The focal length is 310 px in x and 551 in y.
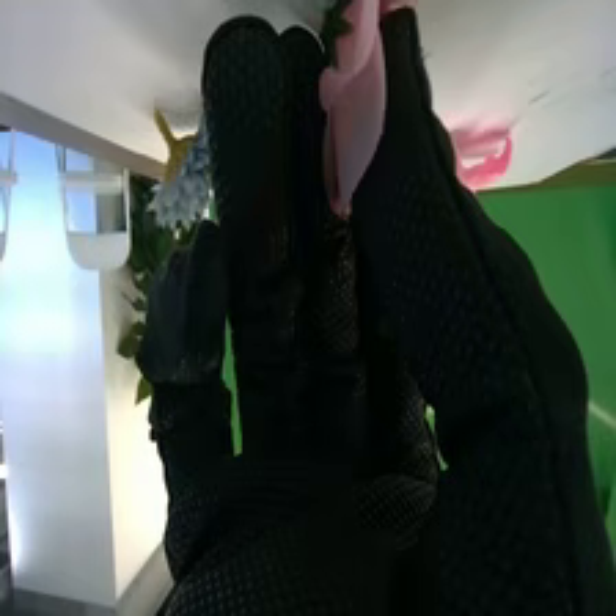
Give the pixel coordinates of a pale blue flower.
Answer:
(180, 193)

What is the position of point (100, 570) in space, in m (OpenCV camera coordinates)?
(-1.734, 1.228, 2.533)

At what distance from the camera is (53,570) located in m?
2.580

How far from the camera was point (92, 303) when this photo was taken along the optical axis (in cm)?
243.4

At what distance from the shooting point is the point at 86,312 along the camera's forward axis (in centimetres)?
244.0

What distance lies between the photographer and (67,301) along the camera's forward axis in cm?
244.7

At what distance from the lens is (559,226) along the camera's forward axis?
3.578 ft

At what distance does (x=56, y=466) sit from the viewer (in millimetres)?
2518

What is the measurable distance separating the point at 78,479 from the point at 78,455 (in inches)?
4.61

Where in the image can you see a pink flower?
(356,116)

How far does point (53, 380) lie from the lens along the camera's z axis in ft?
8.147

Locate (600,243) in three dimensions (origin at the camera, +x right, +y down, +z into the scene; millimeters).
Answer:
(1014, -122, 1078)

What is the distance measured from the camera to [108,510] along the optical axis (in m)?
2.497
